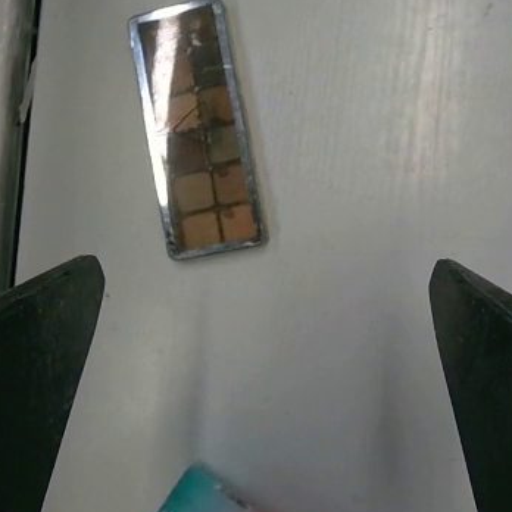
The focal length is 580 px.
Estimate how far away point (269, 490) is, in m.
0.291
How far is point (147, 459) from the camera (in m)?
0.302
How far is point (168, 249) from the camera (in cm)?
29.9
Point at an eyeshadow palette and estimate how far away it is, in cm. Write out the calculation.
Pixel: (192, 106)
Edge pixels: (173, 6), (218, 251)
Span in the image = sqrt((218 - 173)^2 + (251 - 6)^2) = 249 px
True span: about 13.1 cm
Depth = focal length * true span / span in the image = 580 * 13.1 / 249 = 30.5 cm
